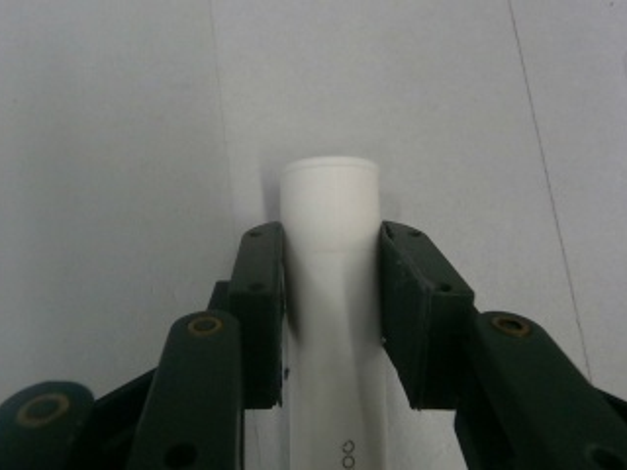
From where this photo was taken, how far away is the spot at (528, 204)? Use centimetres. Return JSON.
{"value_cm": 12.4}
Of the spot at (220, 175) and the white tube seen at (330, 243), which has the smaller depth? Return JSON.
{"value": "white tube seen at (330, 243)"}
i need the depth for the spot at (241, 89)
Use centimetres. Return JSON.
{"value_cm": 11.8}
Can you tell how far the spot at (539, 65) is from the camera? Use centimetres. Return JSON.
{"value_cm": 13.0}
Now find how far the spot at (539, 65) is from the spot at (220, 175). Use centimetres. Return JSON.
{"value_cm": 10.0}
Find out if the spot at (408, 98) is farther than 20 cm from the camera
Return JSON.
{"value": false}
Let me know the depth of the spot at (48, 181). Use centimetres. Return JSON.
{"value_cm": 10.9}
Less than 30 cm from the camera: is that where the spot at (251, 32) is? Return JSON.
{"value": true}
